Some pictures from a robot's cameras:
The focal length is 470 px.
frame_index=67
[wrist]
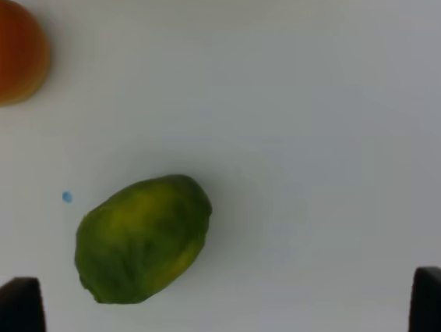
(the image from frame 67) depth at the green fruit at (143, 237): 250 mm
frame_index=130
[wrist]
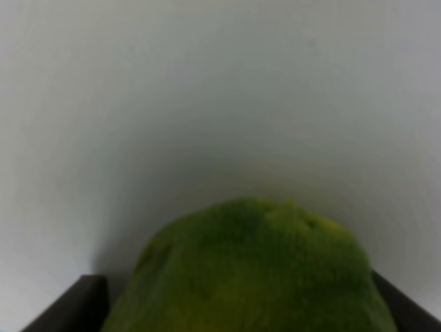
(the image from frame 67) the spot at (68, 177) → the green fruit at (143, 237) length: 93 mm
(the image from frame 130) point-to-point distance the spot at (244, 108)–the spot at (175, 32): 24 mm
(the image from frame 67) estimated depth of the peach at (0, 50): 276 mm
